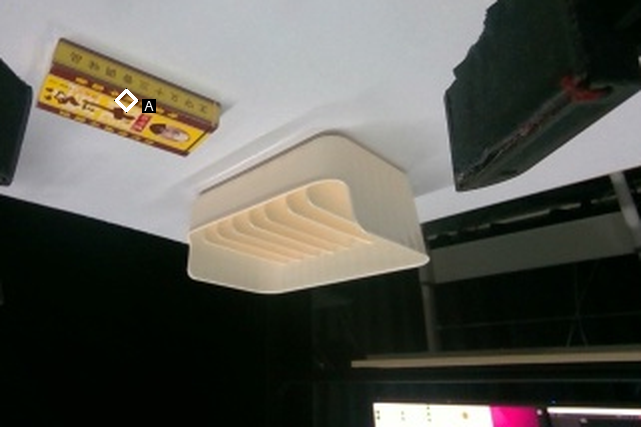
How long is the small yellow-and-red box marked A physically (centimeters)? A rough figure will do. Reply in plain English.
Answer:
Measured along its longest side, the small yellow-and-red box marked A is about 12 centimeters.
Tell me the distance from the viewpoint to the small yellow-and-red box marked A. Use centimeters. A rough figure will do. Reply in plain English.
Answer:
The estimated depth of the small yellow-and-red box marked A from the camera is 30 centimeters.
